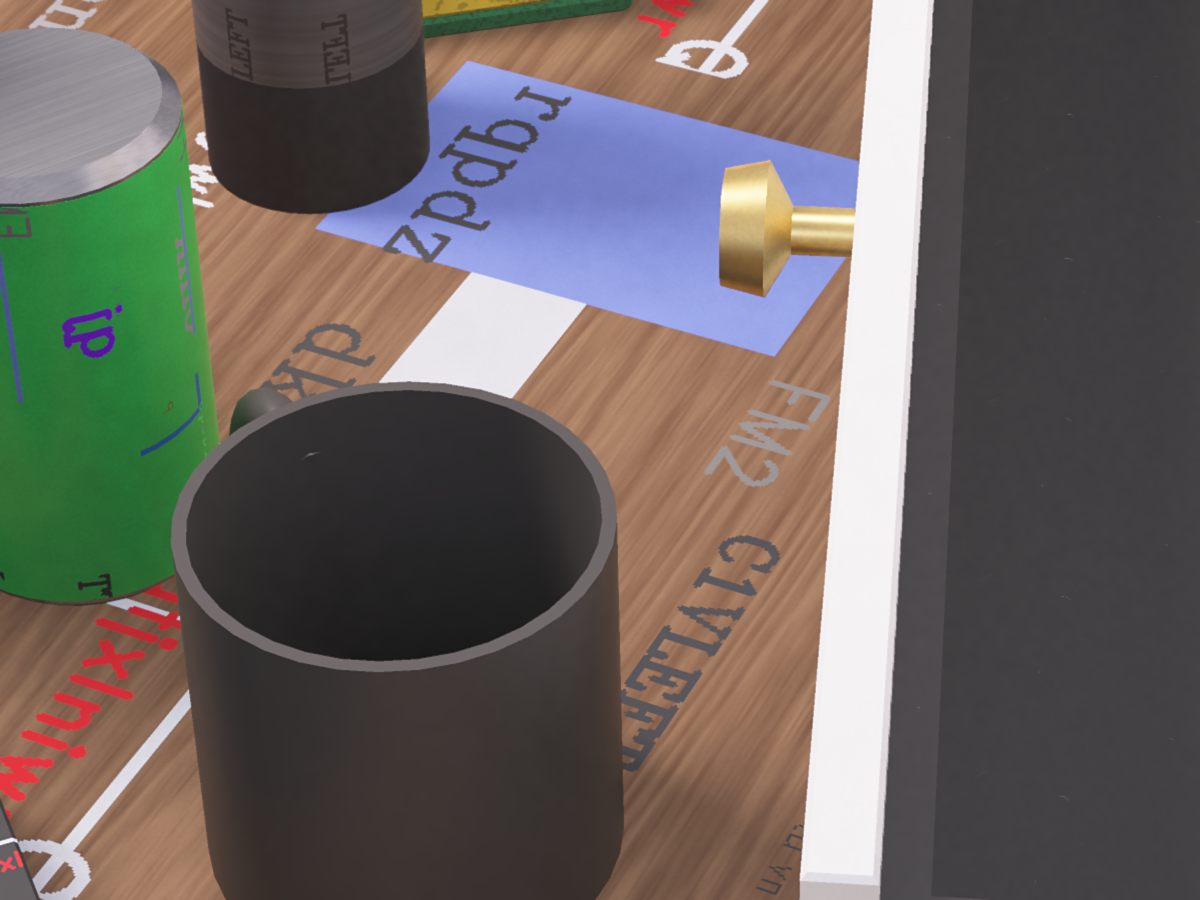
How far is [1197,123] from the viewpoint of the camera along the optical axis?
0.85m

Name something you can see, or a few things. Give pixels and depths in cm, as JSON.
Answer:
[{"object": "mug", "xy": [396, 576], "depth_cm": 82.7}]

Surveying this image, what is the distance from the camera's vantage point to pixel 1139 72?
0.86m

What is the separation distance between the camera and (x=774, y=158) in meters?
1.01

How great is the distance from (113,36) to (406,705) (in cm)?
38.2

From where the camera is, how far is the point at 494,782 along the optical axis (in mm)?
752

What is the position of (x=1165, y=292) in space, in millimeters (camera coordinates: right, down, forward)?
(120, -33, 799)

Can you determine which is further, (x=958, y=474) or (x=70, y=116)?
(x=70, y=116)

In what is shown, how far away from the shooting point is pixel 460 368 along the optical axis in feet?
3.09

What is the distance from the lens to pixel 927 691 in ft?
2.04

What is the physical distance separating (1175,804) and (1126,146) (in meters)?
0.21

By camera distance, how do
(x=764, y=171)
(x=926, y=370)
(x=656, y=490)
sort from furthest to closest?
(x=656, y=490), (x=764, y=171), (x=926, y=370)

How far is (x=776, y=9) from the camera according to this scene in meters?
1.06

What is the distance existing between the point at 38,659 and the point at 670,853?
158mm

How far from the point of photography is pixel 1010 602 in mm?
724

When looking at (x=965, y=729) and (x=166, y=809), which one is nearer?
(x=965, y=729)

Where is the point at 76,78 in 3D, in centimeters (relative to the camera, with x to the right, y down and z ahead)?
(-11.5, -8.2, 82.6)

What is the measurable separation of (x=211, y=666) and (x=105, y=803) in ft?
0.29
